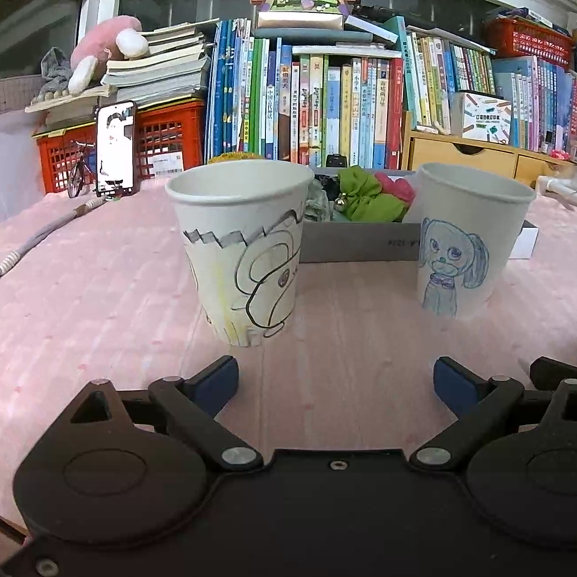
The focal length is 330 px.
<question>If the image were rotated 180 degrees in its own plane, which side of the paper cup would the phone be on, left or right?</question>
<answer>Right</answer>
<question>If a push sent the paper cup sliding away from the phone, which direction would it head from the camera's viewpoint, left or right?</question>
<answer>Right</answer>
